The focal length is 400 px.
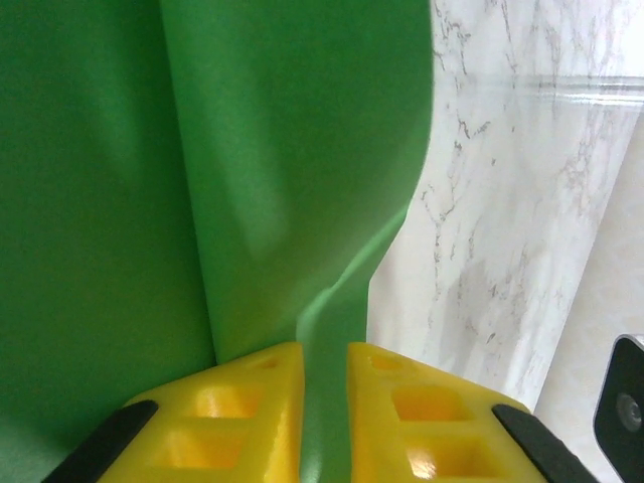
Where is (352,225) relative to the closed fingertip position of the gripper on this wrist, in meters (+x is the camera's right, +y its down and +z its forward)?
(0.007, -0.033, 0.004)

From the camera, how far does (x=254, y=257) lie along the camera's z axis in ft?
0.257

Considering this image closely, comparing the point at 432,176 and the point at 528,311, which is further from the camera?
the point at 528,311

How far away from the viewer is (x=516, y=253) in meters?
0.236

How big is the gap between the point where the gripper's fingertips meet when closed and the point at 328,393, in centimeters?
1.8

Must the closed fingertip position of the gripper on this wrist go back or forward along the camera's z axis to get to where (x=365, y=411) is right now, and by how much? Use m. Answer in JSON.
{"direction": "back", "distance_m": 0.032}

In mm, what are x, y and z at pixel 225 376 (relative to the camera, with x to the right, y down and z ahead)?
(-18, 26, 73)

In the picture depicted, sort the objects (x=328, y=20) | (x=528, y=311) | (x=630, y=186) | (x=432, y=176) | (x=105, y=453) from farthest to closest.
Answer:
(x=630, y=186) > (x=528, y=311) > (x=432, y=176) > (x=328, y=20) > (x=105, y=453)

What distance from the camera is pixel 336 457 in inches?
4.71

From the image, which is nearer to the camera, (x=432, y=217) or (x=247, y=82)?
(x=247, y=82)

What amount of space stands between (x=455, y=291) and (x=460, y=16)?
107 millimetres

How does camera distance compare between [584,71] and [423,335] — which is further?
[584,71]

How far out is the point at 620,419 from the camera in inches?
4.59

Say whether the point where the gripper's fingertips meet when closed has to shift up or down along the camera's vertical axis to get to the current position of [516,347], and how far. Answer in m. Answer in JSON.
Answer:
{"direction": "down", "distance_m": 0.060}

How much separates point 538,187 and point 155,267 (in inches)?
9.30

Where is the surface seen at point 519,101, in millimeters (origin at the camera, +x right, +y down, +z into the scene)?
(86, -60, 170)

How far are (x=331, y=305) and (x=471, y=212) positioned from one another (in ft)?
0.291

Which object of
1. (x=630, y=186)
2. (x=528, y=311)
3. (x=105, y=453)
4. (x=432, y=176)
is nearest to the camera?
(x=105, y=453)

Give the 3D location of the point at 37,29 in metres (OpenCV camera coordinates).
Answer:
(-0.032, -0.024, 0.045)

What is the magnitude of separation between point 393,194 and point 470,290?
9.9 centimetres

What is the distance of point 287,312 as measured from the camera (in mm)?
89

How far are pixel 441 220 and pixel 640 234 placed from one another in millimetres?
608

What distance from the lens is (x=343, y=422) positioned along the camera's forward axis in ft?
0.383

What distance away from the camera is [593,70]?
10.37 inches

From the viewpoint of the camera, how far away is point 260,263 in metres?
0.080

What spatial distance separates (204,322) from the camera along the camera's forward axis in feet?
0.243

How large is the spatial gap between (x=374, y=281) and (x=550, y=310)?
1.281ft
